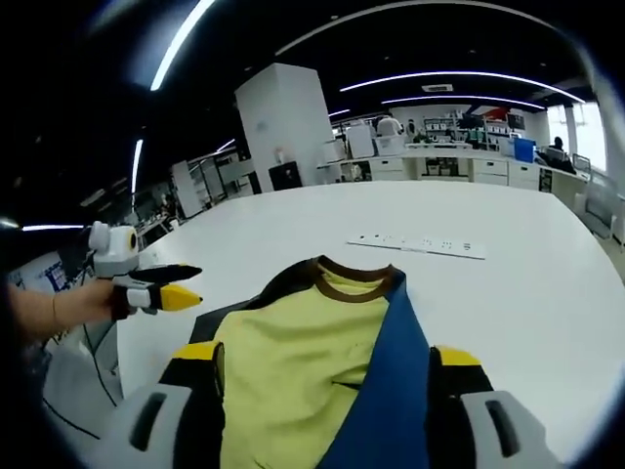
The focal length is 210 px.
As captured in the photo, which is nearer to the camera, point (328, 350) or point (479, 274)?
point (328, 350)

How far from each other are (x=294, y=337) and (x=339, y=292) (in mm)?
104

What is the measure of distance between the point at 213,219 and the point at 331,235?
0.99 meters

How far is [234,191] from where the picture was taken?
19.263 feet

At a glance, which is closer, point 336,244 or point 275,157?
point 336,244

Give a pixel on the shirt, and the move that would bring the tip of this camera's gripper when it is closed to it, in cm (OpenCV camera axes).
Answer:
[321,362], offset (-1.3, 6.9, 8.4)

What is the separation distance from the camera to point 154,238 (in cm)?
382.5

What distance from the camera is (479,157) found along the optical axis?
147.7 centimetres

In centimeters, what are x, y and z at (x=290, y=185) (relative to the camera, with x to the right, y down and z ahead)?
(-42.1, -87.7, 256.2)

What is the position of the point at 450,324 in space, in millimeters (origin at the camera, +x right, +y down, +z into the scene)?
(160, 90, 211)

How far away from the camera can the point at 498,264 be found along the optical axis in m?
0.27

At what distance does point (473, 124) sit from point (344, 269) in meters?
6.00

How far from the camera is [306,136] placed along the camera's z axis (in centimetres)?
250.6

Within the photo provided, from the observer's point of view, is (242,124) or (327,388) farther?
(242,124)

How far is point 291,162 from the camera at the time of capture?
8.048 feet

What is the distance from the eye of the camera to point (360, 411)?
5.26 inches

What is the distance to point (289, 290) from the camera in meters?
0.34

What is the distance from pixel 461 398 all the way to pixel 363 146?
2431 millimetres
